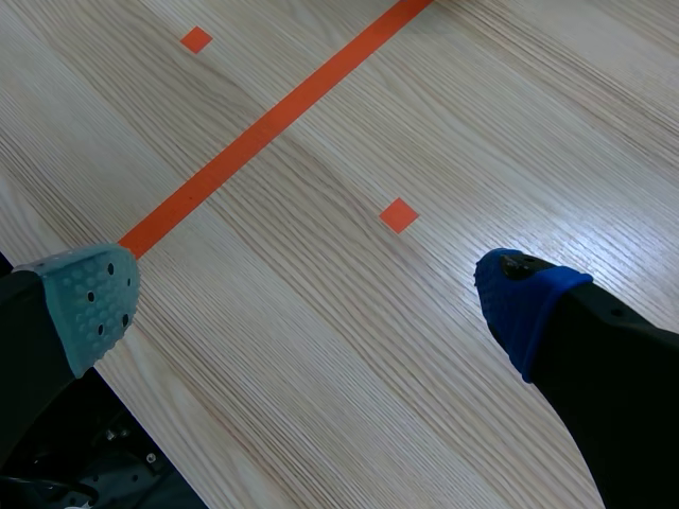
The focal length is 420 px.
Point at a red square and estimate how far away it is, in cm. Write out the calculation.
Pixel: (397, 214)
Endpoints: (389, 205), (408, 225)
Apparent size = √((408 − 389)² + (225 − 205)²) = 28 px
Real size ≈ 1.9 cm
Distance from the camera = focal length × real size ÷ apparent size = 420 × 1.9 ÷ 28 = 28.5 cm
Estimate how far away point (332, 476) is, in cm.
24.0
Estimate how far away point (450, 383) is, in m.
0.253
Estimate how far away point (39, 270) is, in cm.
7.6
